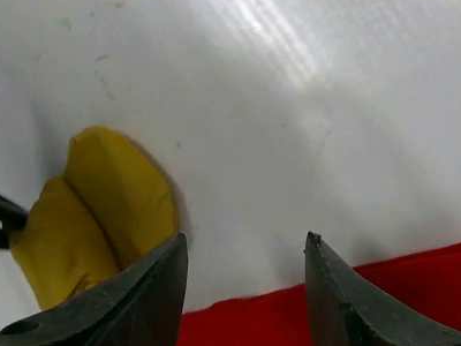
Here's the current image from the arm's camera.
- With columns numbered from the right edge, is the column shift that would bring the mustard-yellow fabric sock @ (x=62, y=253) to the centre negative or positive?
- negative
- If we cropped this photo down to only its right half, would the yellow fabric @ (x=98, y=216) still be in it?
- no
